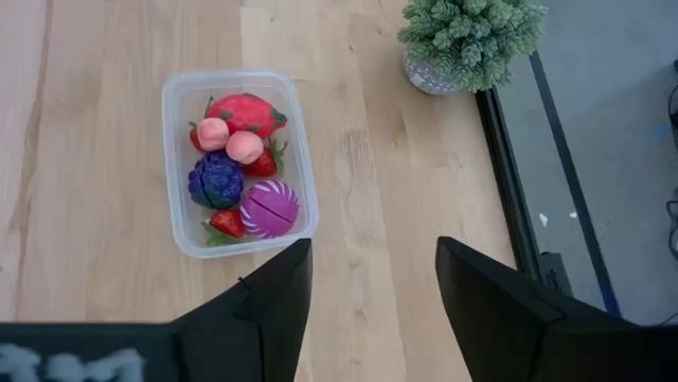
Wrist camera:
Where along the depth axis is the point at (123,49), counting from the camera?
~35.8 centimetres.
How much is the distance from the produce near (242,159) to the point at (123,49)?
~19.1 centimetres.
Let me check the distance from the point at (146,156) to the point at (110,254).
~9.6 centimetres.
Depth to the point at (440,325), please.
~36.0 centimetres.
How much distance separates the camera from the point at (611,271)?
~148.0 centimetres.
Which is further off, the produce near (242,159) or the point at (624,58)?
The point at (624,58).
